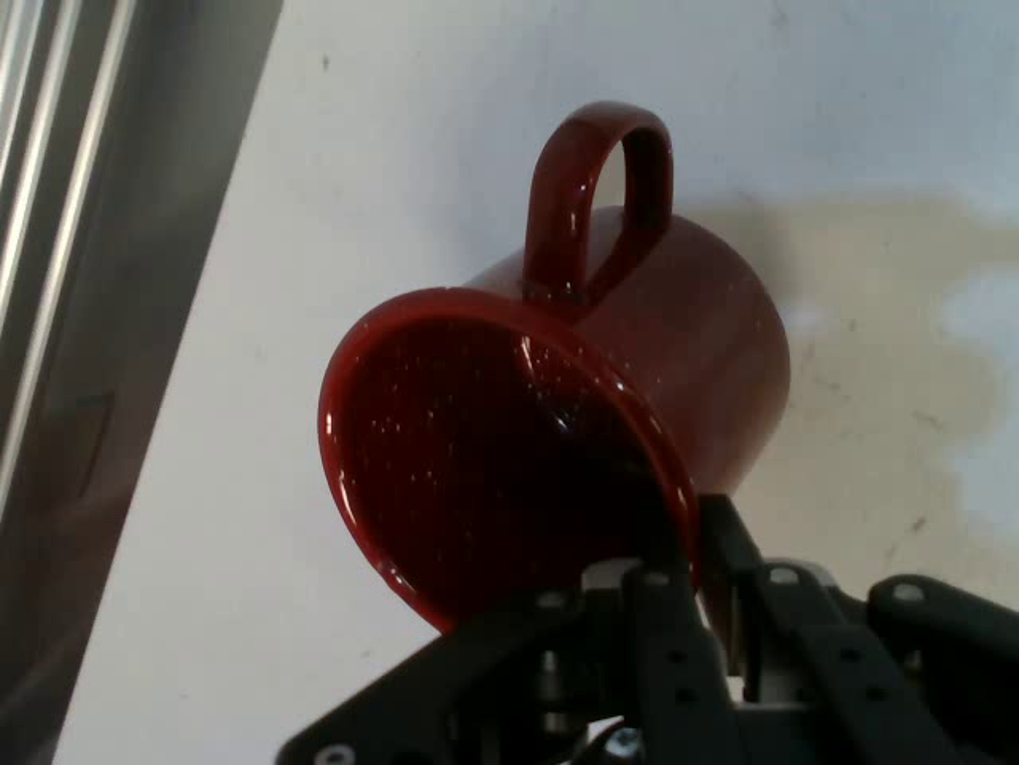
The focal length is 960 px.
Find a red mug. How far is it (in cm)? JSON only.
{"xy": [511, 418], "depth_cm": 25.4}
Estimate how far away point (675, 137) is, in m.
0.297
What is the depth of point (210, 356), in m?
0.403
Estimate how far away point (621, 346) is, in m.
0.170
